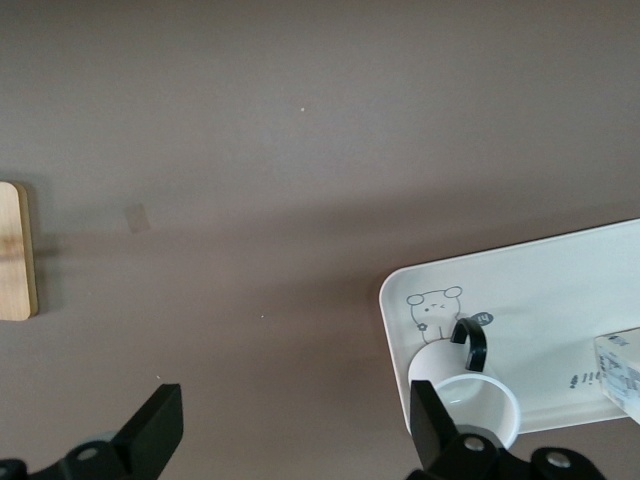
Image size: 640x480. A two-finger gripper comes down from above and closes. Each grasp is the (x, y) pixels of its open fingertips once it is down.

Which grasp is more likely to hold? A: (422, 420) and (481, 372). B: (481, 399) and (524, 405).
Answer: B

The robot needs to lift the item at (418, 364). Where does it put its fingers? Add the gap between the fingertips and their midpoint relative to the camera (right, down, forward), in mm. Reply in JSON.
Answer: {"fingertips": [[475, 381], [505, 361]], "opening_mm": 34, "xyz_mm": [163, 124, 374]}

